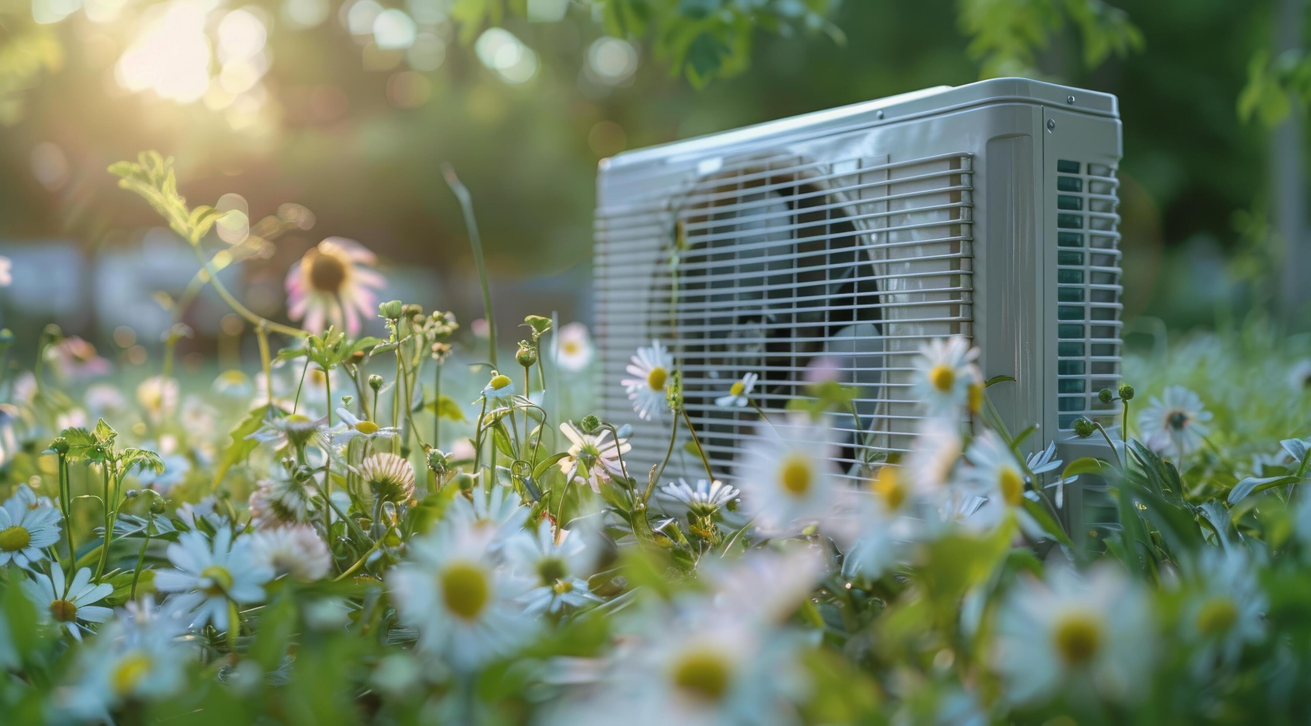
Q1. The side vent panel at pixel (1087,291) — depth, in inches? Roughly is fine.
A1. That's 59 in.

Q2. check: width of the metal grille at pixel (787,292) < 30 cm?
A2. nope

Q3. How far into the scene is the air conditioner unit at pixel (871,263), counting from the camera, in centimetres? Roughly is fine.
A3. Around 153 cm.

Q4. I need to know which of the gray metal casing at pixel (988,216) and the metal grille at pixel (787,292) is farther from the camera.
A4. The more distant is the metal grille.

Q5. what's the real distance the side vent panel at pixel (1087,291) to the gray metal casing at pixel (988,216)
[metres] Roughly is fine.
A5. Just about 0.18 m.

